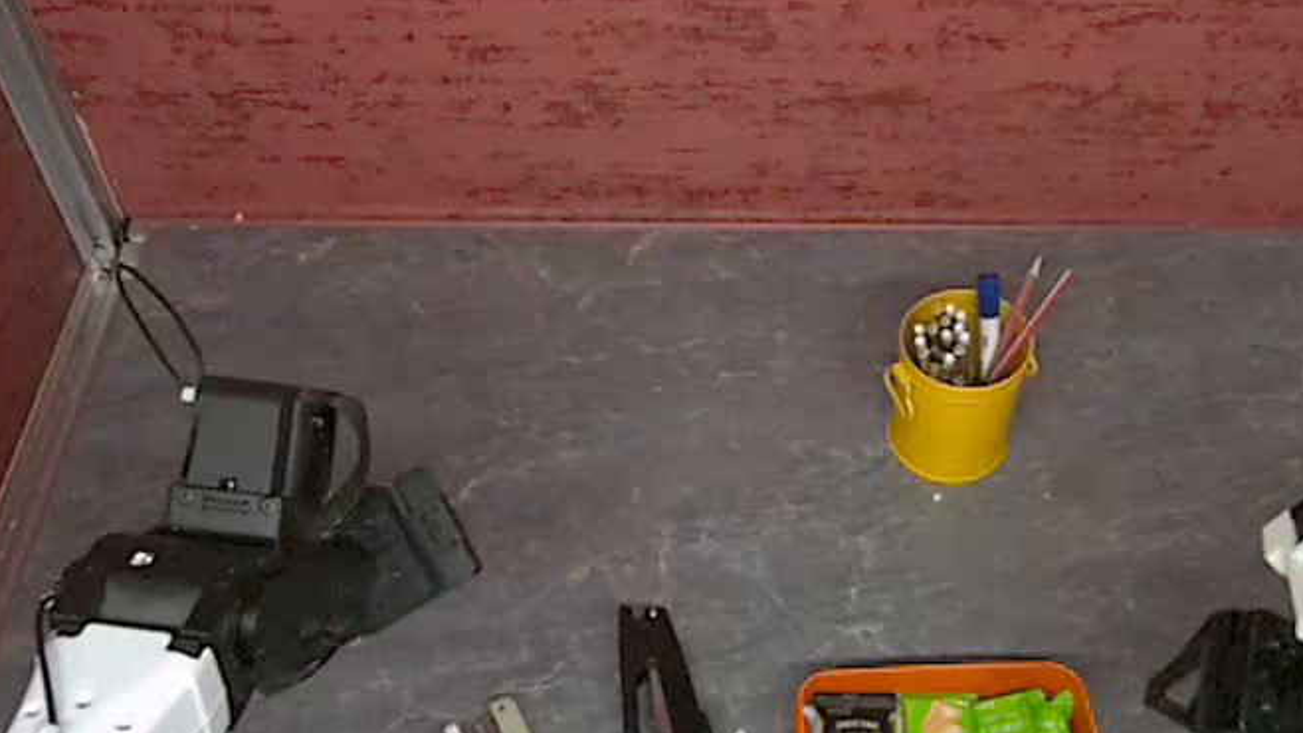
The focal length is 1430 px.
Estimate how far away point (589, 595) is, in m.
1.01
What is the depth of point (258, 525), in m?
0.62
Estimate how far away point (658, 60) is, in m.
1.13
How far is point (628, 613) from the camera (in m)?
0.97
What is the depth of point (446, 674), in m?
0.97
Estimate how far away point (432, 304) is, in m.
1.19
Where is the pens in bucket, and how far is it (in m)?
(985, 337), 1.040 m
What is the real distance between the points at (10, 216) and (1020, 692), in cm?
85.8
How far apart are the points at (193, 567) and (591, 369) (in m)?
0.58
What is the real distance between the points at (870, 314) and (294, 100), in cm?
50.3
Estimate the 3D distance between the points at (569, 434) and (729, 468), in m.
0.13
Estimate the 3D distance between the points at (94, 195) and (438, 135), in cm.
30.4
